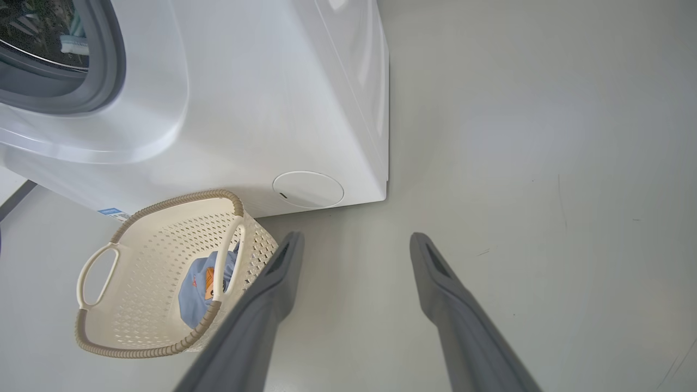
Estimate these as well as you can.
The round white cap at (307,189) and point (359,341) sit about 22.8 centimetres from each other.
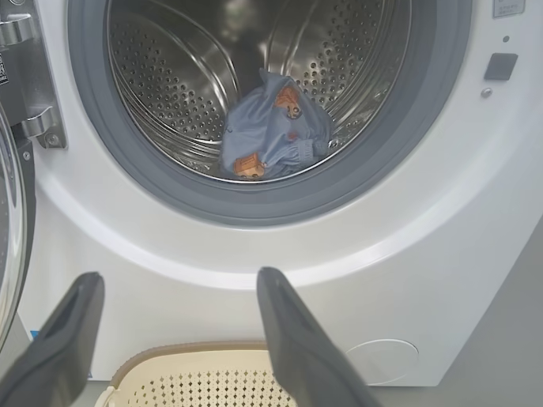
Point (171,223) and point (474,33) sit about 33.1 centimetres from each other.
